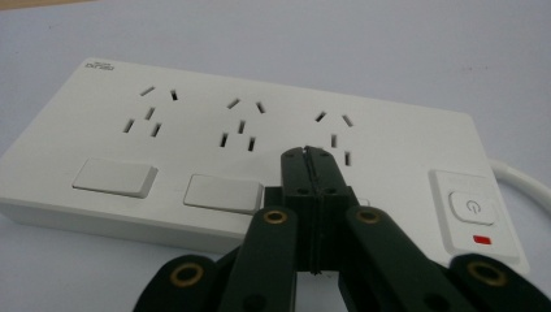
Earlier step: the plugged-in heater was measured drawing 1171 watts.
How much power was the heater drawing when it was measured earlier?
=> The heater was drawing 1171 watts.
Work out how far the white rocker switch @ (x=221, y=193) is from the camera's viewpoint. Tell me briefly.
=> Close to 0.112 m.
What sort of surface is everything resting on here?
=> A plain, pale flat surface
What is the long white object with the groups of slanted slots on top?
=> A power strip
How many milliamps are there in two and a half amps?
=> There are 2500 milliamps in two and a half amps.
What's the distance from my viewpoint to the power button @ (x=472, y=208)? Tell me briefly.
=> Roughly 0.117 m from the viewpoint.
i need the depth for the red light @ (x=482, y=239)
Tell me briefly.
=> Approximately 0.110 m.
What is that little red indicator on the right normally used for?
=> It normally lights up to show that the power is on.
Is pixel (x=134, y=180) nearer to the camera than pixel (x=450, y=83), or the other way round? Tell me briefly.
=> It looks like pixel (x=134, y=180) is nearer.
